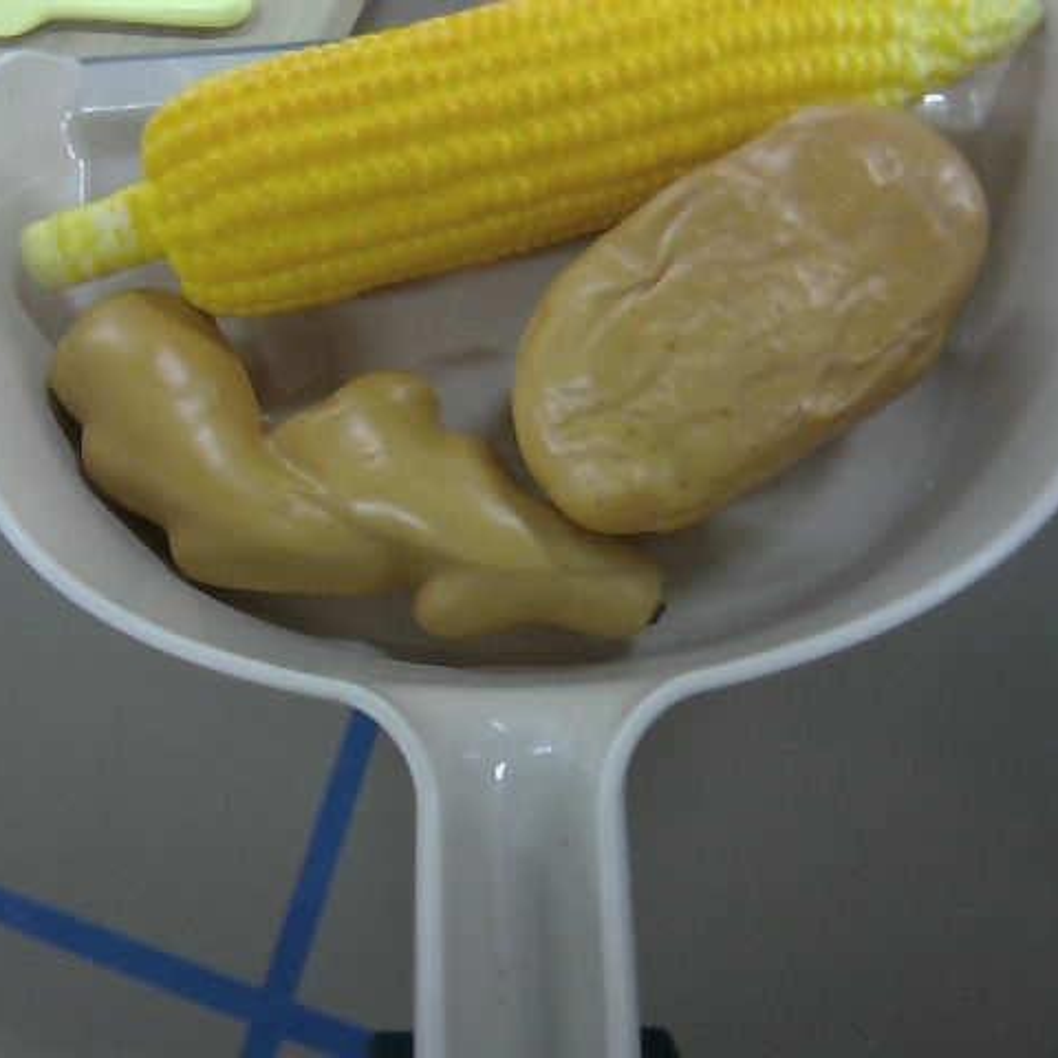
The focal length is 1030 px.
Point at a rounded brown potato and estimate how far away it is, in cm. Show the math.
Pixel: (790, 285)
Edge pixels: (524, 456), (970, 172)
Size in the image = sqrt((970 - 524)^2 + (456 - 172)^2) = 529 px
Physical size ≈ 8.8 cm
Depth = focal length * physical size / size in the image = 1030 * 8.8 / 529 = 17.1 cm
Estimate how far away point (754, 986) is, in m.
0.259
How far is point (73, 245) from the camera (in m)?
0.204
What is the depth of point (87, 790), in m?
0.311
